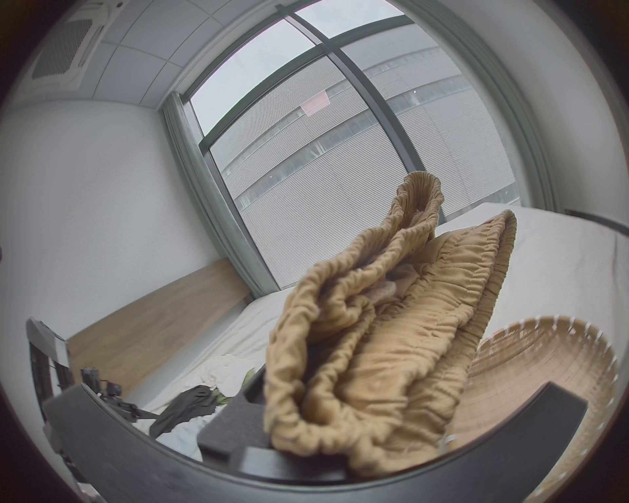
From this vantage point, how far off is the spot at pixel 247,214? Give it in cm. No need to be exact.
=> 146 centimeters or so.
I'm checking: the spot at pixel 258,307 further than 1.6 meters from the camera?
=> nope
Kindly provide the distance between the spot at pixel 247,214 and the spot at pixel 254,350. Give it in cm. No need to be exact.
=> The distance is about 116 centimeters.
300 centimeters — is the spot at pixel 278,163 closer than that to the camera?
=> yep
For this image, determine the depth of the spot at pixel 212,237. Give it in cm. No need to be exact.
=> It's about 143 centimeters away.
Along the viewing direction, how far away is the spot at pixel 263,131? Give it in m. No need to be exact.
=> That's 1.20 meters.
